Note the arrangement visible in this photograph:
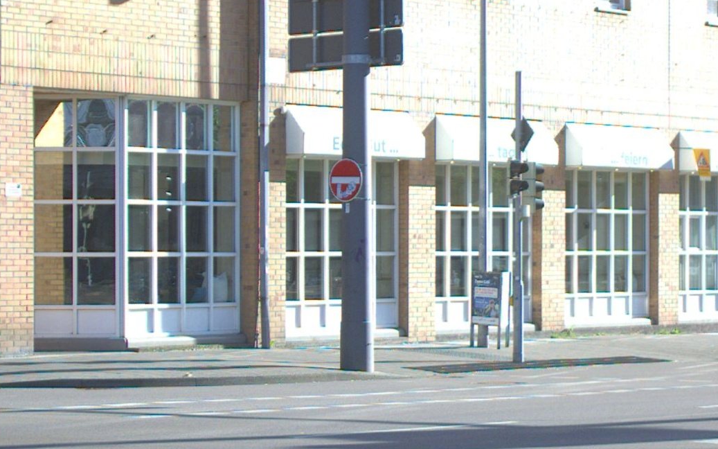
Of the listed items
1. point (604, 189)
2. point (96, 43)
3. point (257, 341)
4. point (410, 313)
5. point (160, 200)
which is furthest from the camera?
point (604, 189)

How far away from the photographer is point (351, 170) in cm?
3947

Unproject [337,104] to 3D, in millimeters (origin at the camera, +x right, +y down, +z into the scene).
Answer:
(-354, -1947, 38877)

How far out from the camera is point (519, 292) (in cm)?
3935

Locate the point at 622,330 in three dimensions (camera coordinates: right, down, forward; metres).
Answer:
(4.94, 1.98, 44.67)

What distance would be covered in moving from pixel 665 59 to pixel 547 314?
596cm

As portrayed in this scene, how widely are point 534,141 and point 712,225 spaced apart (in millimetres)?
6935

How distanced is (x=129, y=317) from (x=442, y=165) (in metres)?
7.36

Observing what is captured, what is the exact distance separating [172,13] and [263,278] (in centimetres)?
459

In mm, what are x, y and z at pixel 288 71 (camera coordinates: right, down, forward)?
(-1121, -2415, 37813)

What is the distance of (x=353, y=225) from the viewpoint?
39223 millimetres

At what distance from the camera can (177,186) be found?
44856 millimetres

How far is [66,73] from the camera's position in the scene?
34.4 m

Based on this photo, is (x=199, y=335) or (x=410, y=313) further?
(x=410, y=313)

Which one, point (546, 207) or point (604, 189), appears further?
point (604, 189)

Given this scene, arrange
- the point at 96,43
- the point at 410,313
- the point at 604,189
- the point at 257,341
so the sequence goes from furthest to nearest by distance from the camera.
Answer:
the point at 604,189 > the point at 410,313 > the point at 257,341 > the point at 96,43

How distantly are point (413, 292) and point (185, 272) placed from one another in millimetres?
6009

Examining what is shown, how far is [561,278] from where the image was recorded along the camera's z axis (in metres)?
43.5

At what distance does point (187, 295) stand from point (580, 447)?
89.3ft

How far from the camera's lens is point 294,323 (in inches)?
1491

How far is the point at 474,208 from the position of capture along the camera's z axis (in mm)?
41778

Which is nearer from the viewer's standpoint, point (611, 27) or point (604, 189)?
point (611, 27)

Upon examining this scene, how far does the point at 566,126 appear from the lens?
43468 mm
